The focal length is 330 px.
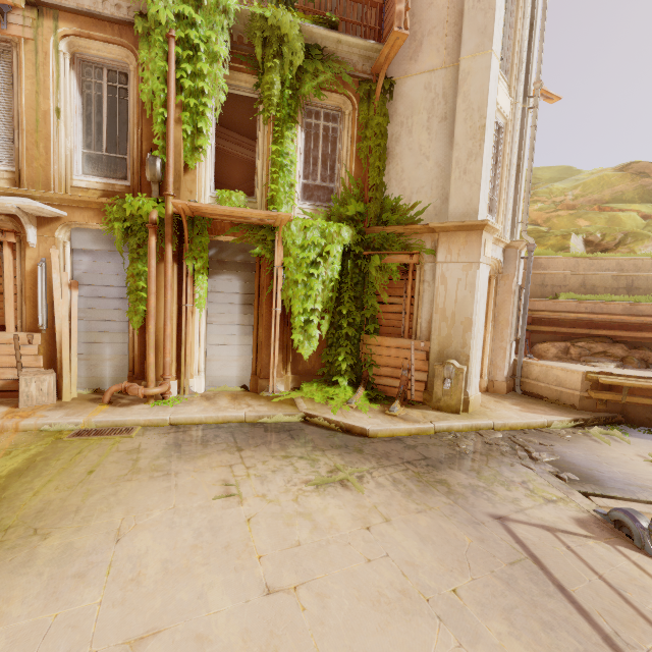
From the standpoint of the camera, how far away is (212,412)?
6.96 m

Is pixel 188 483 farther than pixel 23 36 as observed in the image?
No

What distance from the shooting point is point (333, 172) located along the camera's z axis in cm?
1495

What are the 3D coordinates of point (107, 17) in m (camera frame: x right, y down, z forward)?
(-4.76, -6.72, 7.11)

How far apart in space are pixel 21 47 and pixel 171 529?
9915 millimetres

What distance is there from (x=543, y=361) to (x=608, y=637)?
8.60 metres

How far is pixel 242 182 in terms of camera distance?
1689cm

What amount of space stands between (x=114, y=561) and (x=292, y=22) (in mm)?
10299

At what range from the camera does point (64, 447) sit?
216 inches

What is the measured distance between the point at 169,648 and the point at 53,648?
2.78 ft

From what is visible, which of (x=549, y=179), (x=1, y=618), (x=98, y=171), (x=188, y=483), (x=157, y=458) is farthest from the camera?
(x=549, y=179)

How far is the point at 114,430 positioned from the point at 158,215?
183 inches

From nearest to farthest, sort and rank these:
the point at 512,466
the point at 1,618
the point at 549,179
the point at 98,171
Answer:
the point at 1,618, the point at 512,466, the point at 98,171, the point at 549,179

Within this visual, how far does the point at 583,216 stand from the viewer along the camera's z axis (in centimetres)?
1878

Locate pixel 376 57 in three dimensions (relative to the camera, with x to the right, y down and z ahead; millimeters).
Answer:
(1298, -6909, 8391)

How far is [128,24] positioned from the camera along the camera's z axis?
727cm

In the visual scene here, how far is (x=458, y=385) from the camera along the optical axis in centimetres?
768

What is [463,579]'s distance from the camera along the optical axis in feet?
10.6

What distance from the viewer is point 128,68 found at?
7.61 m

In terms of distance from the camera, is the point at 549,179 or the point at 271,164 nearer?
the point at 271,164

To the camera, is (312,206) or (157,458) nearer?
(157,458)

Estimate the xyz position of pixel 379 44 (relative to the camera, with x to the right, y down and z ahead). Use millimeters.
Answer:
(1328, -6994, 8094)

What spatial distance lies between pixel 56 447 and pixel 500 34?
12628 millimetres
